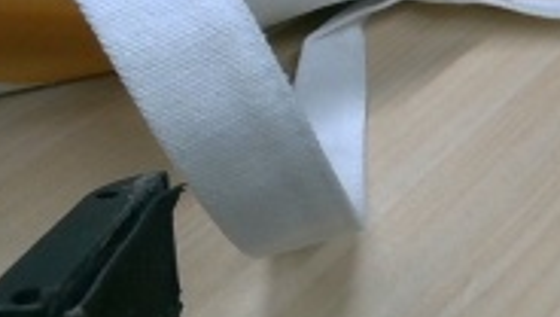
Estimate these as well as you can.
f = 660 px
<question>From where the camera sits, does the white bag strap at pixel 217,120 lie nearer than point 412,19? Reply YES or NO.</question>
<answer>YES</answer>
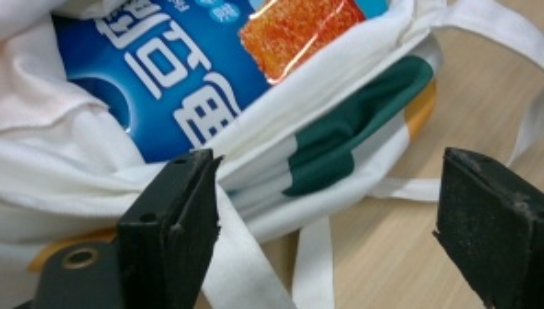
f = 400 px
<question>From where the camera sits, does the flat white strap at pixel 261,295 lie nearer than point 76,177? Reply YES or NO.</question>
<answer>YES</answer>
